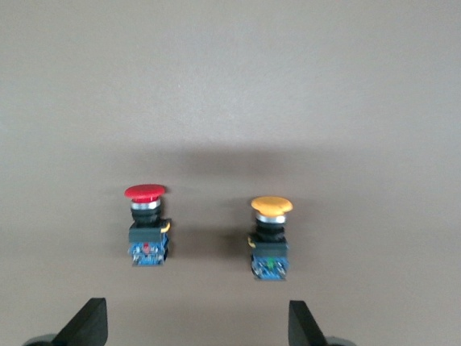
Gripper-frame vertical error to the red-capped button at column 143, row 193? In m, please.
up 0.045 m
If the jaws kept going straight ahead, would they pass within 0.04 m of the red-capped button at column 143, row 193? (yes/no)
no
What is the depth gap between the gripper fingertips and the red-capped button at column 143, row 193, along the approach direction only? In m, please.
approx. 0.142 m
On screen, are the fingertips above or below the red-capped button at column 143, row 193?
below
